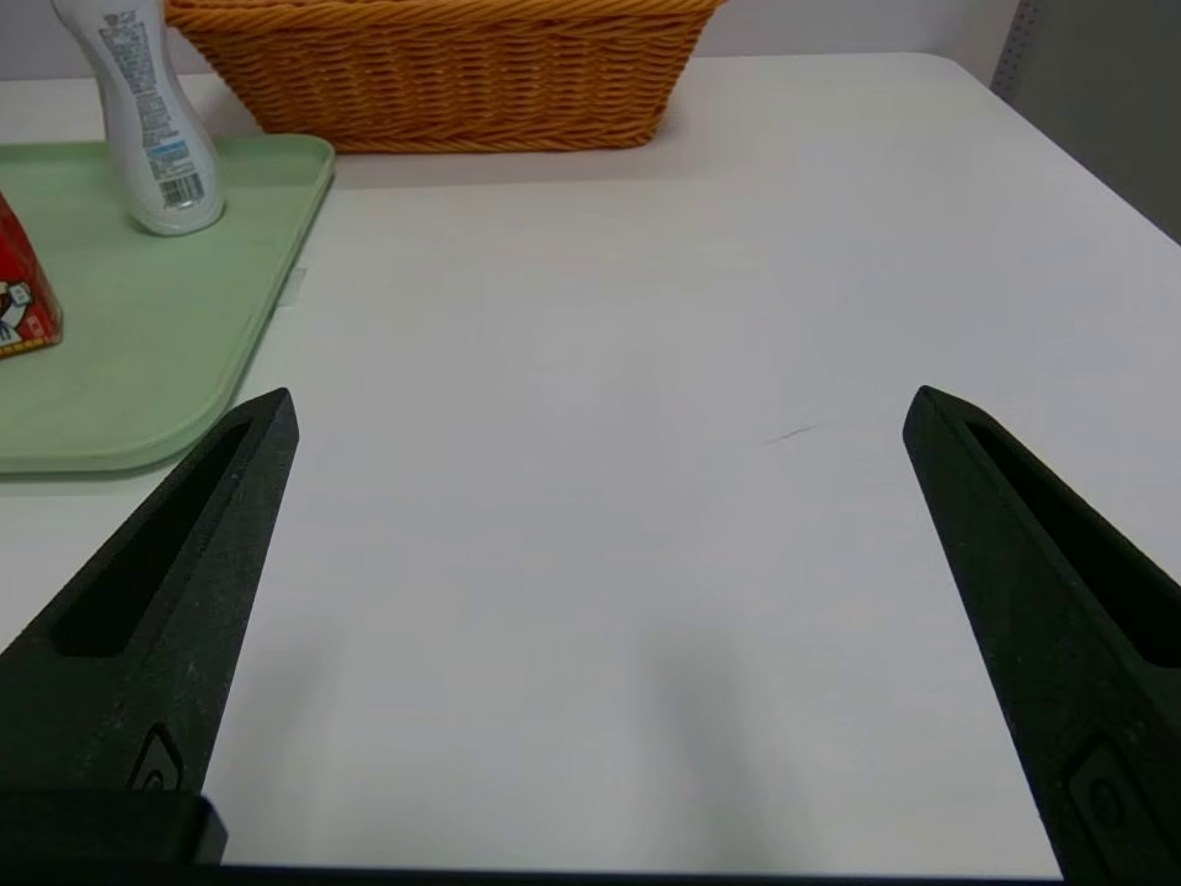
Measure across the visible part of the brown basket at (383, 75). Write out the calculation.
Physical size ~ 24.3 cm
Edges: (222, 76), (678, 76)
Size in pixels = 678 - 222 = 456 px
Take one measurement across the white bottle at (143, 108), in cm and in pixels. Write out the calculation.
Physical size ~ 3.7 cm
Edges: (104, 123), (183, 93)
Size in pixels = sqrt((183 - 104)**2 + (123 - 93)**2) = 85 px
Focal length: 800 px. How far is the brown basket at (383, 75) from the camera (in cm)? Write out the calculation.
Distance = focal length * physical size / size in pixels = 800 * 24.3 / 456 = 42.6 cm
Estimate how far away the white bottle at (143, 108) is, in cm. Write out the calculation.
Distance = focal length * physical size / size in pixels = 800 * 3.7 / 85 = 34.8 cm
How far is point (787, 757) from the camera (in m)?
0.190
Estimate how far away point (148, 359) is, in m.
0.317
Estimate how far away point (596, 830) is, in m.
0.179
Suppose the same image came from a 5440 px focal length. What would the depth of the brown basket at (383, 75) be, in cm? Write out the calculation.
Distance = focal length * physical size / size in pixels = 5440 * 24.3 / 456 = 289.9 cm
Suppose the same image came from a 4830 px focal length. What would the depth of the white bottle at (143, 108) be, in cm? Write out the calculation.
Distance = focal length * physical size / size in pixels = 4830 * 3.7 / 85 = 210.2 cm
